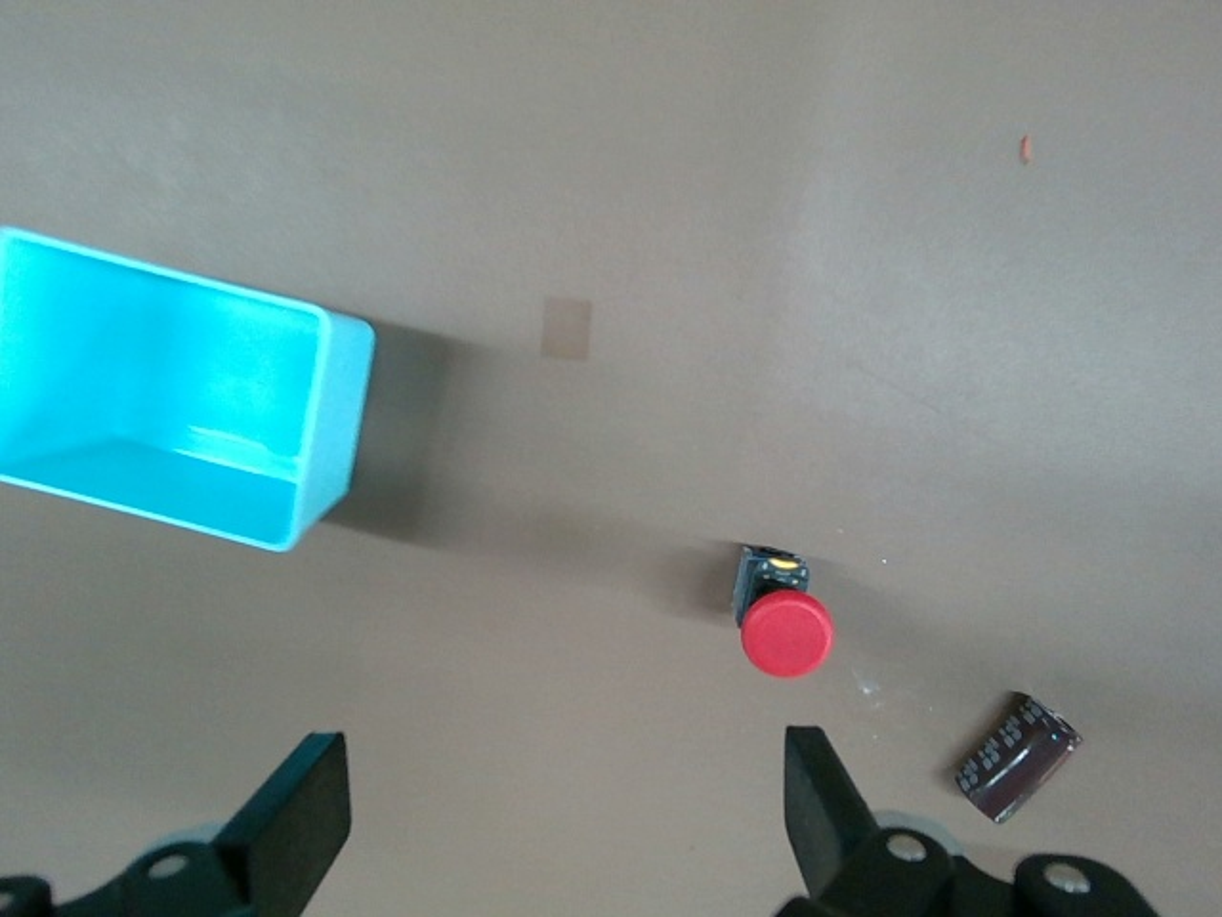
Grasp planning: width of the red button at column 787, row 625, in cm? 3.8 cm.
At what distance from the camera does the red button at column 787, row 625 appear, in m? 0.309 m.
